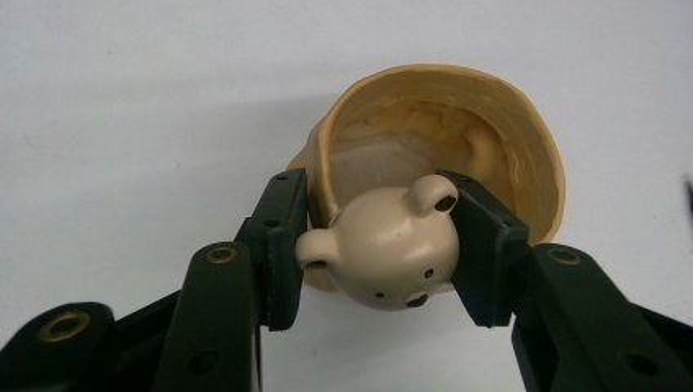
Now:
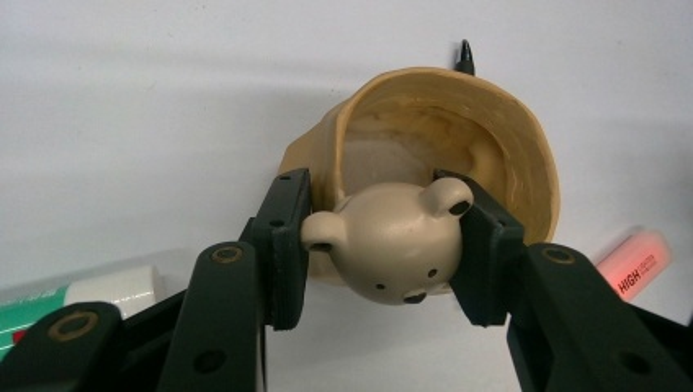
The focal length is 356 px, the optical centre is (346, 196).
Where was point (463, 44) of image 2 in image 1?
out of view
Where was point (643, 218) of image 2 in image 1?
out of view
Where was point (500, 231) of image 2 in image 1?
on the gripper
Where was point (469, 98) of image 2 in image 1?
moved
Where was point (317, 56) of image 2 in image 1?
[575, 236]
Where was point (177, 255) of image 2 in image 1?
out of view
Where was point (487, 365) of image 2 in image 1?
out of view
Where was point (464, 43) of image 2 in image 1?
out of view
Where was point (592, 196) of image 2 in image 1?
out of view
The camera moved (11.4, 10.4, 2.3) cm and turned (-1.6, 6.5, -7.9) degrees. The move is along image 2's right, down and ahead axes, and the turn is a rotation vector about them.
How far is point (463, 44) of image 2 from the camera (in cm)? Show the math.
Match in image 1: out of view, so can't triangulate
Estimated depth ≈ 20.6 cm
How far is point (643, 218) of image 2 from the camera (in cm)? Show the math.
Match in image 1: out of view, so can't triangulate
Estimated depth ≈ 24.0 cm
